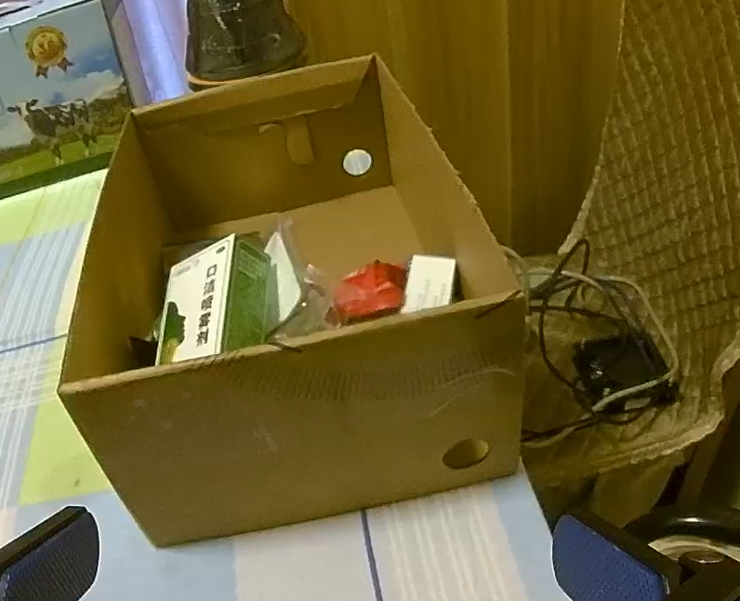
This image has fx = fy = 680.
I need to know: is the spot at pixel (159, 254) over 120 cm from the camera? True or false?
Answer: false
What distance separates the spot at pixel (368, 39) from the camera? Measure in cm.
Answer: around 89.9 cm
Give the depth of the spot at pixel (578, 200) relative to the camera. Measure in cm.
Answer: around 114.6 cm
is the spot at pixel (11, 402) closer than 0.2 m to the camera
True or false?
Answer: false
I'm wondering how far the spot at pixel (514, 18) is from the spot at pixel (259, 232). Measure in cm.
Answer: around 56.1 cm
